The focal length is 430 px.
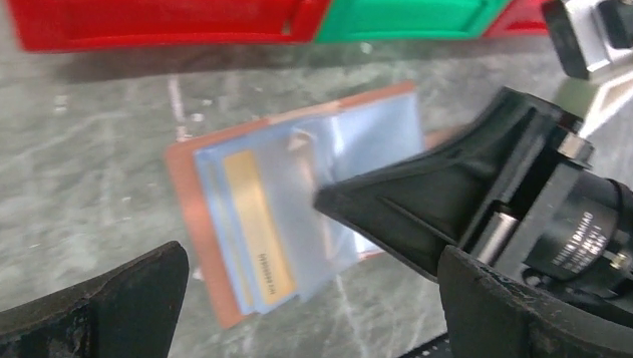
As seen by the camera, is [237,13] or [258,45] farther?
[258,45]

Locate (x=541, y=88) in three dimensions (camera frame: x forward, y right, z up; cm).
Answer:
(36.7, 19.2, 7.7)

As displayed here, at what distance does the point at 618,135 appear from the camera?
17.78 inches

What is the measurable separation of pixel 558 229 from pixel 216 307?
178mm

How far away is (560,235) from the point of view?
19.3cm

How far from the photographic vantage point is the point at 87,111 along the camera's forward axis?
0.636ft

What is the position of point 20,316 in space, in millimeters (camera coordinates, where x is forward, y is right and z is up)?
(83, -57, -26)

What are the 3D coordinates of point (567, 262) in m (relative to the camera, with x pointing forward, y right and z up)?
(0.198, 0.118, -0.039)

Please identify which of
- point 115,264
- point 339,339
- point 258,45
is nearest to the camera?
point 115,264

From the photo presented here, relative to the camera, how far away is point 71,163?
0.634 ft

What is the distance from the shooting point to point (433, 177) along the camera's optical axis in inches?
8.52

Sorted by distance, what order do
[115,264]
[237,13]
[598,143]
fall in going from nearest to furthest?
[237,13], [115,264], [598,143]

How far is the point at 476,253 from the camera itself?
7.90 inches

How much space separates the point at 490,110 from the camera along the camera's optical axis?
226mm

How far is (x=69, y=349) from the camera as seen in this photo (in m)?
0.08

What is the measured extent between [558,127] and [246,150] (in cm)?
15.1

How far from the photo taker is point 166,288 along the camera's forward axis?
0.13 m

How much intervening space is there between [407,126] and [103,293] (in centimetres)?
23.2

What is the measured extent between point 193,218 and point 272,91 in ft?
0.26

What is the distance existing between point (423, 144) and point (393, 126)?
0.03m

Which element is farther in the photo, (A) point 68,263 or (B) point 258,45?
(B) point 258,45

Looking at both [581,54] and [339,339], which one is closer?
[581,54]

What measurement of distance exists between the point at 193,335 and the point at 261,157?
0.10m
